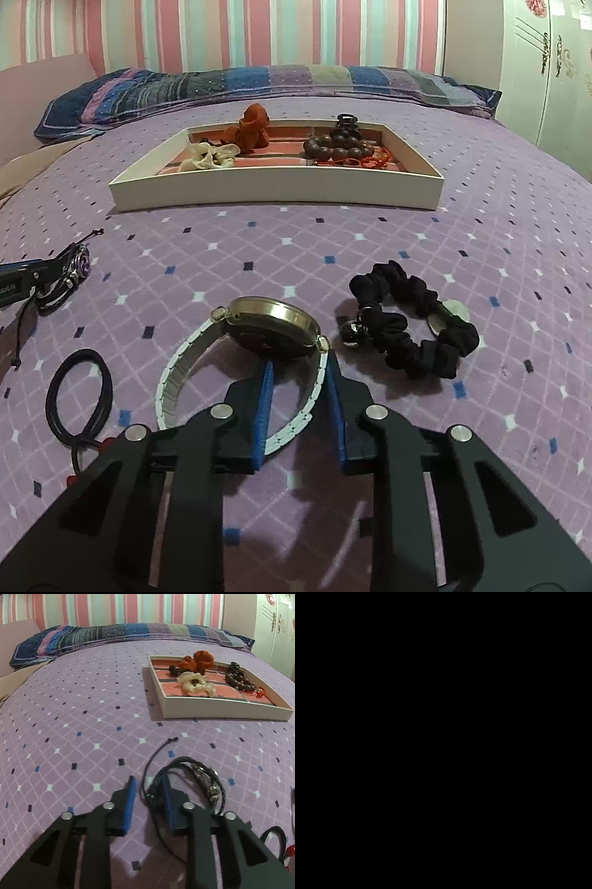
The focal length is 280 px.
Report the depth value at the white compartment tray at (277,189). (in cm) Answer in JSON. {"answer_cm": 23.4}
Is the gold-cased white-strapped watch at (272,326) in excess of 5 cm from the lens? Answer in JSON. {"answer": true}
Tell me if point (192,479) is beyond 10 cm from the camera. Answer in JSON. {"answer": false}
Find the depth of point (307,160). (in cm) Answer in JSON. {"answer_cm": 32.5}
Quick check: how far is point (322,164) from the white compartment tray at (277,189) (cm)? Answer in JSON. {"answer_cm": 11.5}
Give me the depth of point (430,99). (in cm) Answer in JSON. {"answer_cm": 91.5}
